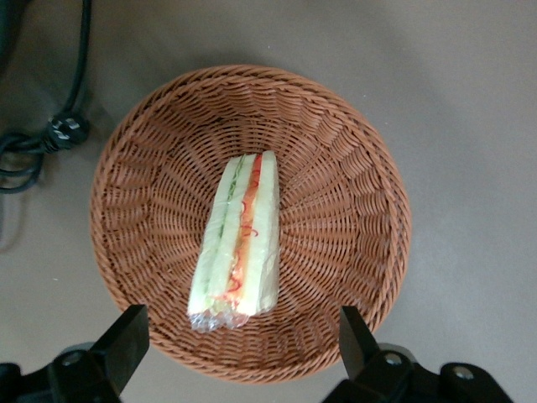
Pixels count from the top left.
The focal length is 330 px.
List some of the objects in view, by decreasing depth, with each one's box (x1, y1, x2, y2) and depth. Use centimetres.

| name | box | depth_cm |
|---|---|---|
| brown wicker basket | [91, 65, 410, 383] | 31.4 |
| wrapped sandwich | [188, 151, 279, 332] | 22.8 |

